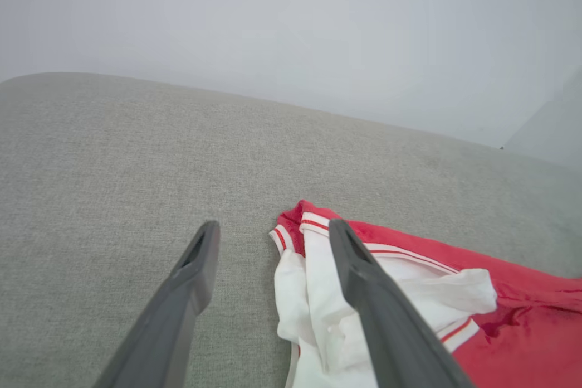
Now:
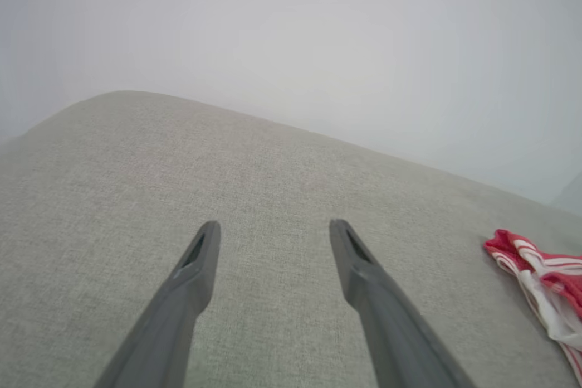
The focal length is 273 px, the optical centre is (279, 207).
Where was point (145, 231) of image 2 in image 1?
[67, 297]
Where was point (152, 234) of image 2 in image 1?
[76, 300]
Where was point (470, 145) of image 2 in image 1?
[432, 92]
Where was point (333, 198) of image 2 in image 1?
[287, 200]
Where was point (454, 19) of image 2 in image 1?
out of view
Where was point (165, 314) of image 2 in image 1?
on the gripper
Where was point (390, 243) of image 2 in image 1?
hidden
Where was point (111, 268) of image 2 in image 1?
[33, 358]
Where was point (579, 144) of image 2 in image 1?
[539, 81]
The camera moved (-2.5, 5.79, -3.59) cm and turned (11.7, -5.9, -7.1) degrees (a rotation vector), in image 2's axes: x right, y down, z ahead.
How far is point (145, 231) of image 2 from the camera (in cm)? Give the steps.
Same point in image 1: (67, 297)
Lens distortion: too large to triangulate
Depth ≈ 20.5 cm
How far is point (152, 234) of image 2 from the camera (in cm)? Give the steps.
Same point in image 1: (76, 300)
Lens distortion: too large to triangulate
Depth ≈ 20.4 cm
